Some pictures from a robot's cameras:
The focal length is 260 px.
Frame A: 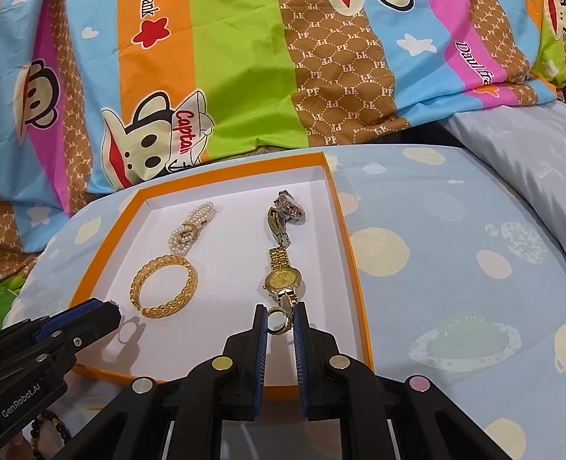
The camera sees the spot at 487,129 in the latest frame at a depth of 0.228 m.
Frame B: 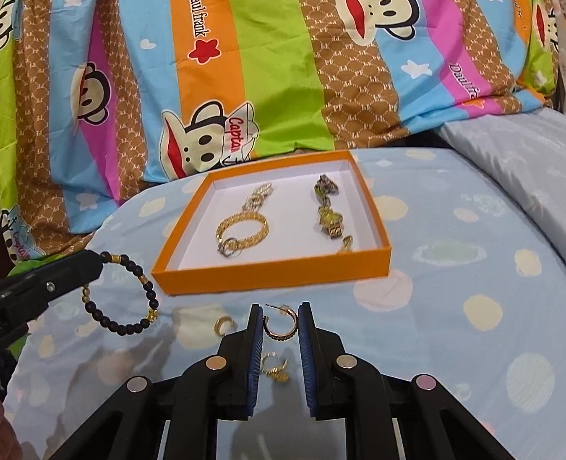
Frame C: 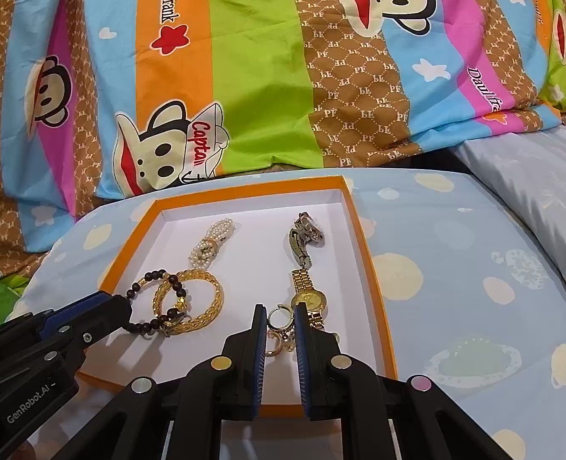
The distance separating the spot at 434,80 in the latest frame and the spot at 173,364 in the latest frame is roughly 0.479 m.
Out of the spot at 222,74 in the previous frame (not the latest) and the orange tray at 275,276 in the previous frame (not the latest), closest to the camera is the orange tray at 275,276 in the previous frame (not the latest).
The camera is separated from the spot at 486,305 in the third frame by 0.139 m.
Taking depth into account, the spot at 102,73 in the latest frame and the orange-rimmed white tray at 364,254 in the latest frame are 0.492 m apart.
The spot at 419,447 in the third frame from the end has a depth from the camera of 0.041 m.
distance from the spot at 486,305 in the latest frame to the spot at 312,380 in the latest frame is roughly 0.156 m
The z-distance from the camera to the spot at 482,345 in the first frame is 0.103 m.
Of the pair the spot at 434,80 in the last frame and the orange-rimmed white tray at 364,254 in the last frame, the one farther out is the spot at 434,80 in the last frame.
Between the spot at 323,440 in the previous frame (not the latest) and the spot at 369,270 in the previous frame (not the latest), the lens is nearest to the spot at 323,440 in the previous frame (not the latest).
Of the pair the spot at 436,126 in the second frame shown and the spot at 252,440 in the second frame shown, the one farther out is the spot at 436,126 in the second frame shown.
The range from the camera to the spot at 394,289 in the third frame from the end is 0.148 m.
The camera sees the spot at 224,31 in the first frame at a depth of 0.313 m.
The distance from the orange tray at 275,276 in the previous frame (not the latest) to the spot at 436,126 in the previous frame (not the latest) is 0.404 m.
